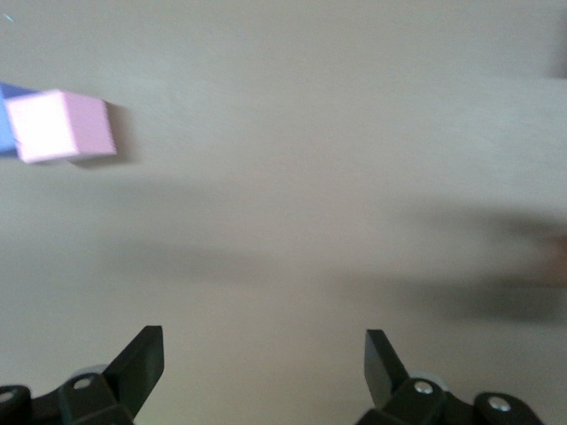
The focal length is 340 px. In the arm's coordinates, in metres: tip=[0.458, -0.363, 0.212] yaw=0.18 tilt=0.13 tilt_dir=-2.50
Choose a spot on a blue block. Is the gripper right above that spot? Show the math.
Blue block: at (11, 146)
Where the gripper would land: (299, 243)
Error right in the image: about -0.282 m
Error up in the image: about 0.110 m
Image right, in the arm's axes = (cos(yaw), sin(yaw)) = (cos(0.18), sin(0.18)) = (0.984, 0.179)
Image up, in the arm's axes = (-sin(yaw), cos(yaw)) = (-0.179, 0.984)
Move = error right * image right + error up * image up = -0.282 * (0.984, 0.179) + 0.110 * (-0.179, 0.984) = (-0.297, 0.058) m
Target = tip + move = (0.458, -0.363) + (-0.297, 0.058) = (0.161, -0.305) m
Length of the move = sqrt((-0.297)^2 + 0.058^2) = 0.303 m
Lined up (within 0.02 m)? 0.303 >= 0.02, so no
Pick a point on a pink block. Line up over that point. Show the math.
Pink block: at (58, 124)
Where the gripper would land: (299, 243)
Error right in the image: about -0.226 m
Error up in the image: about 0.130 m
Image right, in the arm's axes = (cos(yaw), sin(yaw)) = (cos(0.18), sin(0.18)) = (0.984, 0.179)
Image up, in the arm's axes = (-sin(yaw), cos(yaw)) = (-0.179, 0.984)
Move = error right * image right + error up * image up = -0.226 * (0.984, 0.179) + 0.130 * (-0.179, 0.984) = (-0.246, 0.087) m
Target = tip + move = (0.458, -0.363) + (-0.246, 0.087) = (0.212, -0.276) m
Length of the move = sqrt((-0.246)^2 + 0.087^2) = 0.261 m
Lined up before moving (within 0.02 m)? 0.261 >= 0.02, so no
